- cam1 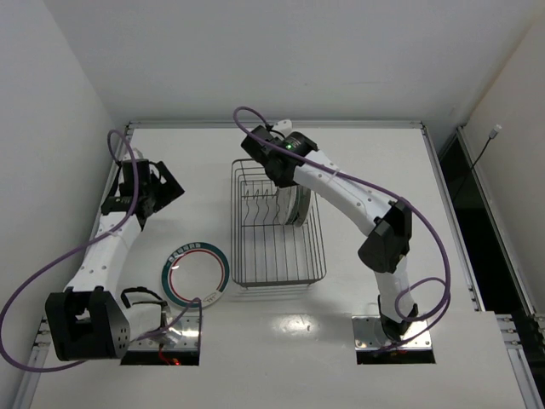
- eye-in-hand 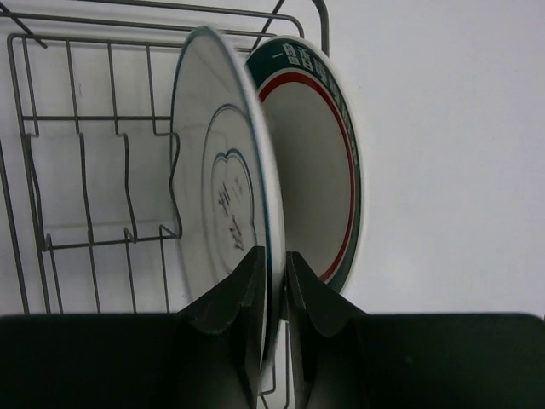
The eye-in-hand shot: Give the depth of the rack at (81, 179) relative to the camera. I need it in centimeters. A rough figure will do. In camera coordinates, the rack at (81, 179) has a depth of 30 cm.
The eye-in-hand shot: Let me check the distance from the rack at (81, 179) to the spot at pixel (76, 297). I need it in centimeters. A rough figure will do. distance from the rack at (81, 179) to the spot at pixel (76, 297) is roughly 11 cm
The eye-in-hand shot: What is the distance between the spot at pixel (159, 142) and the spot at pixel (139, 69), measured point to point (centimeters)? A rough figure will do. The segment joining the spot at pixel (159, 142) and the spot at pixel (139, 69) has a length of 7 cm.
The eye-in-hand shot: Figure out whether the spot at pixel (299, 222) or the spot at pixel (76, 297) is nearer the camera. Depth-wise, of the spot at pixel (76, 297) and the spot at pixel (299, 222), the nearer is the spot at pixel (299, 222).
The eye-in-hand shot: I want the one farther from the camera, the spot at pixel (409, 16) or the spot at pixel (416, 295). Of the spot at pixel (409, 16) and the spot at pixel (416, 295), the one farther from the camera is the spot at pixel (416, 295).
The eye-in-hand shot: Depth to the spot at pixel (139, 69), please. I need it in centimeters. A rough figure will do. The distance between the camera and the spot at pixel (139, 69) comes out to 30 cm.
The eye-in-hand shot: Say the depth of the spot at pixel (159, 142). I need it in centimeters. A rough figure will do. The camera is separated from the spot at pixel (159, 142) by 32 cm.
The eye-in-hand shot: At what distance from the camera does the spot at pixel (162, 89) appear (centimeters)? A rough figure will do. Seen from the camera, the spot at pixel (162, 89) lies at a depth of 31 cm.
